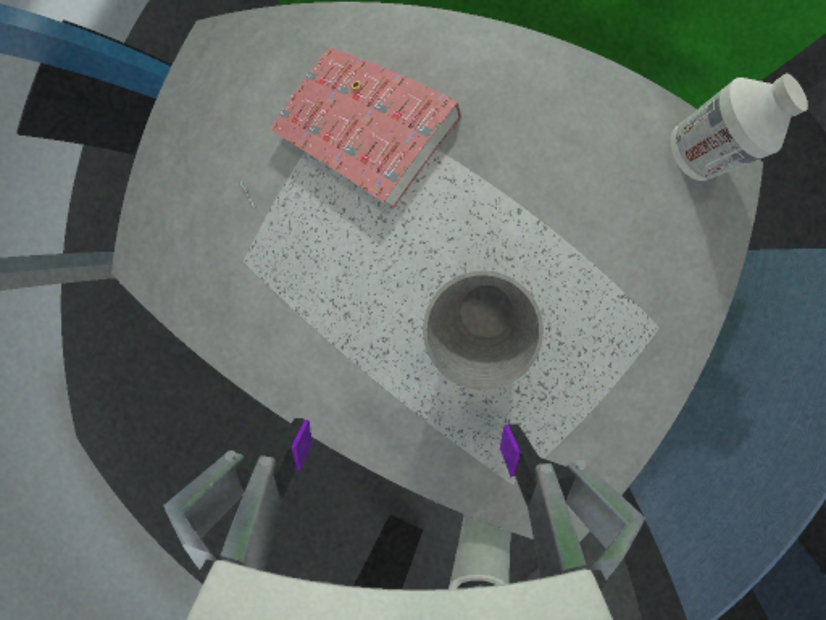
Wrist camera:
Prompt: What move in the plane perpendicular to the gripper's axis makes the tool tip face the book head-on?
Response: Slide 4.3 cm to the left and 20.0 cm up.

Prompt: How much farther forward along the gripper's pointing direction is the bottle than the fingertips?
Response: Looks like 7.4 cm.

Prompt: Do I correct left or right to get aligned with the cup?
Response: Right, as far as I can tell.

